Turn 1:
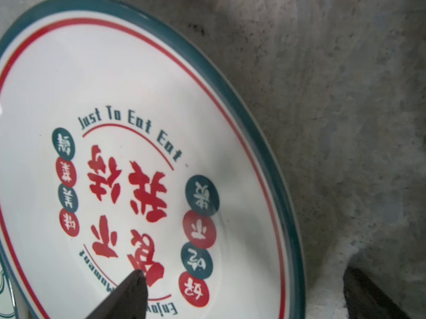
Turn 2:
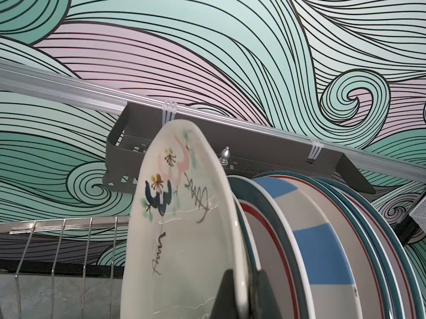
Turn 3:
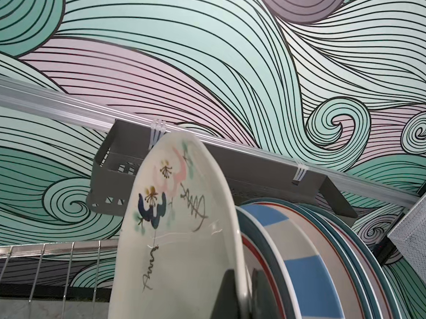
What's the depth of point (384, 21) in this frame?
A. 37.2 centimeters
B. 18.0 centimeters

A. 37.2 centimeters

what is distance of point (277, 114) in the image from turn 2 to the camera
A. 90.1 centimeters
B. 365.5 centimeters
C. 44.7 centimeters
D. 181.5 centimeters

C. 44.7 centimeters

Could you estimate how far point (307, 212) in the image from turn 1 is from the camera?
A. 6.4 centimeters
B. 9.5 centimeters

B. 9.5 centimeters

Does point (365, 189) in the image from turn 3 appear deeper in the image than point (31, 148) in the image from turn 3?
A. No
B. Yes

B. Yes

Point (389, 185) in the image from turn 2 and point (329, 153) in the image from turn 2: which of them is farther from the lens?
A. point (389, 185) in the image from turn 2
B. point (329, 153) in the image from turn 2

A. point (389, 185) in the image from turn 2

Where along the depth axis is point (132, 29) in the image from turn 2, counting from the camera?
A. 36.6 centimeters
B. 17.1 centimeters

A. 36.6 centimeters

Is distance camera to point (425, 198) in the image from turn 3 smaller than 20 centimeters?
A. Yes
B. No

B. No

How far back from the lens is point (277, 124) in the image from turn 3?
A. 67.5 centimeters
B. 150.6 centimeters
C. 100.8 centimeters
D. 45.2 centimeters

D. 45.2 centimeters

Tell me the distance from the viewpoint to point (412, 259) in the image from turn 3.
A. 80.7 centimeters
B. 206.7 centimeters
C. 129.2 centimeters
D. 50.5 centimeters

D. 50.5 centimeters

